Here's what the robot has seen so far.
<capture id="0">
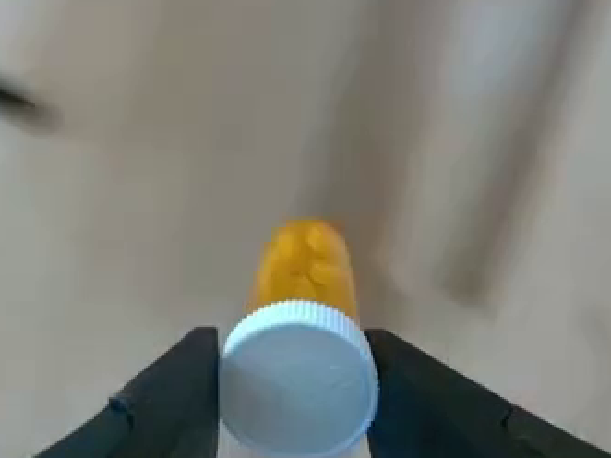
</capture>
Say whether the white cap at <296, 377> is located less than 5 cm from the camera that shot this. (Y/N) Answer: N
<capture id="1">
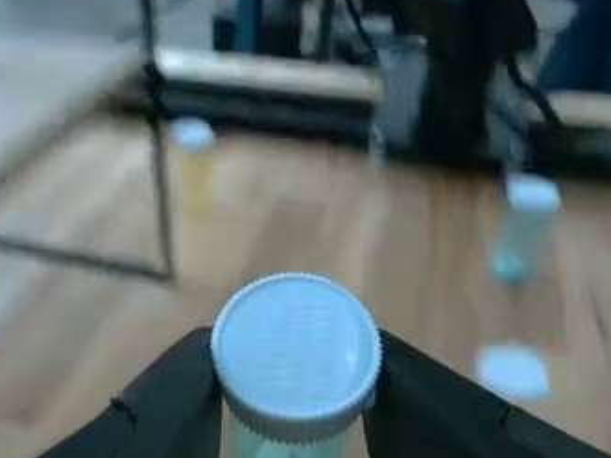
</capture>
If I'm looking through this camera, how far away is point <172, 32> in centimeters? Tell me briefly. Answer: Point <172, 32> has a depth from the camera of 326 cm.
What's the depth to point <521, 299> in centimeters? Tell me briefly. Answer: The depth of point <521, 299> is 38 cm.
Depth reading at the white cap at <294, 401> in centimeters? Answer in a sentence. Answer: The white cap at <294, 401> has a depth from the camera of 8 cm.
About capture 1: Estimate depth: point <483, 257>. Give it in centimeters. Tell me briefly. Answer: Measured from the camera, point <483, 257> is 41 cm away.
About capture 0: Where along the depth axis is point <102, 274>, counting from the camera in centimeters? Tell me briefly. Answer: By my estimate, point <102, 274> is 27 cm from the camera.
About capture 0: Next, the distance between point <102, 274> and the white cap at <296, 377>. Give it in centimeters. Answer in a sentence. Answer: The direct distance between point <102, 274> and the white cap at <296, 377> works out to 20 cm.
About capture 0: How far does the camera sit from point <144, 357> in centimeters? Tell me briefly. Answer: The depth at point <144, 357> is 26 cm.
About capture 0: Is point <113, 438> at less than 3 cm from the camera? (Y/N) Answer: N
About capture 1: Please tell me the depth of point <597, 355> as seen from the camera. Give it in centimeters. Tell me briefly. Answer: The camera is separated from point <597, 355> by 34 cm.
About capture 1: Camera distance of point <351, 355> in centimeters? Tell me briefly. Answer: Along the camera's viewing axis, point <351, 355> is 9 cm out.
